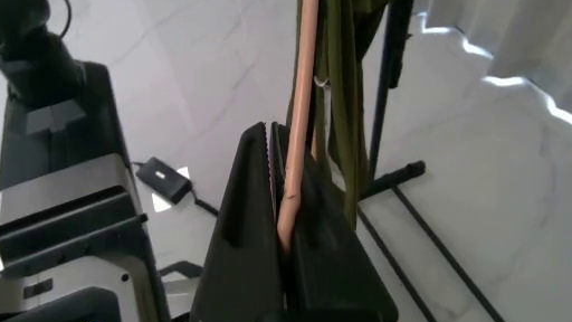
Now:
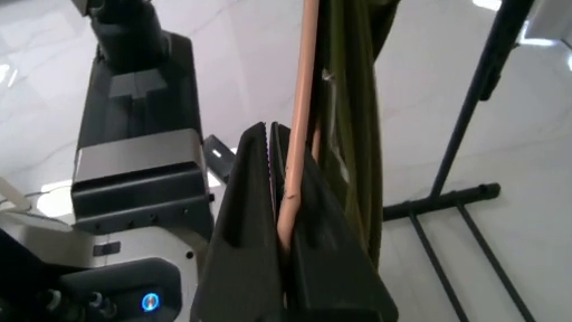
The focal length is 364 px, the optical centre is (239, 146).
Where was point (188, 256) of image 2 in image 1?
[123, 279]
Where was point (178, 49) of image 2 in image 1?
[93, 77]
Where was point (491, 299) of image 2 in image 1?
[432, 267]
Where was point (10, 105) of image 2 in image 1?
out of view
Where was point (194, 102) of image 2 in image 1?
[116, 126]
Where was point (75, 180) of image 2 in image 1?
out of view
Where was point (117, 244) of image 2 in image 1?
[49, 281]
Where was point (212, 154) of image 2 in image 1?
[155, 176]
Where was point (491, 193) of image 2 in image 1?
[418, 171]
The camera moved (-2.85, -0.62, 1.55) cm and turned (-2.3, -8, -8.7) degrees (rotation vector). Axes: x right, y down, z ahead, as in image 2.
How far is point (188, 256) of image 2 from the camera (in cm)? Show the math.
Same point in image 1: (123, 279)
Lens distortion: small
Without the rotation = (123, 279) rotated by (2.3, 8, 8.7) degrees = (161, 244)
Shift in x = 161 - 188 = -27 px
Pixels from centre = 161 - 239 = -78 px
Depth = (focal length * move right - pixels from centre * move ahead) / shift = (364 * (-2.85) - (-78) * 1.55) / (-27) = (-1037.4 - (-120.9)) / (-27) = -916.5 / (-27) = 33.9 cm
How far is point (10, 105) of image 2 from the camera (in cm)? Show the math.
Same point in image 1: out of view, so can't triangulate
Estimated depth: about 193.4 cm
